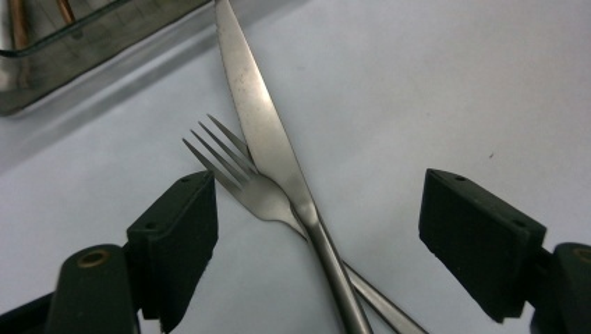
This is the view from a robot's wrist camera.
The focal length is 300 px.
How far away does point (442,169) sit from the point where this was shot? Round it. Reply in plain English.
Along the camera's viewing axis, point (442,169) is 17 centimeters out.
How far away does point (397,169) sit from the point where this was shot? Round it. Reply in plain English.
Along the camera's viewing axis, point (397,169) is 17 centimeters out.
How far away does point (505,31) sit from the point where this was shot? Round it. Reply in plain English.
Along the camera's viewing axis, point (505,31) is 18 centimeters out.
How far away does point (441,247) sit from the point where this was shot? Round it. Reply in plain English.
Along the camera's viewing axis, point (441,247) is 9 centimeters out.
